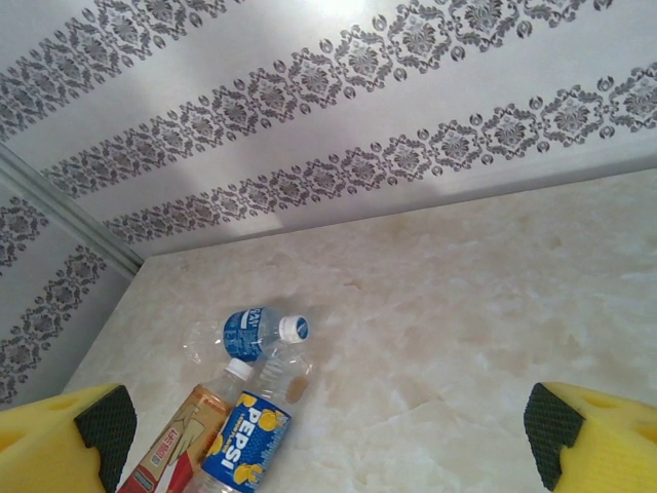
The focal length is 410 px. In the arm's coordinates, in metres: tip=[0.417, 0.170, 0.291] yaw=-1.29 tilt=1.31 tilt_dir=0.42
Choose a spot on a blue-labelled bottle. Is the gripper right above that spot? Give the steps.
Blue-labelled bottle: pixel (242, 451)
Going straight down, the gripper lands: below the picture
Error right in the picture ≈ -0.206 m
Error up in the picture ≈ 0.099 m
Picture right, in the arm's axes = (cos(yaw), sin(yaw)) = (cos(-1.29), sin(-1.29)) = (0.277, -0.961)
Picture up, in the arm's axes = (-sin(yaw), cos(yaw)) = (0.961, 0.277)
Move = error right × picture right + error up × picture up = -0.206 × (0.277, -0.961) + 0.099 × (0.961, 0.277) = (0.038, 0.225) m
Target = tip + move = (0.417, 0.170) + (0.038, 0.225) = (0.455, 0.395) m
Distance to move = √(0.038² + 0.225²) = 0.228 m
Lined up (within 0.02 m)? 0.228 ≥ 0.02, so no
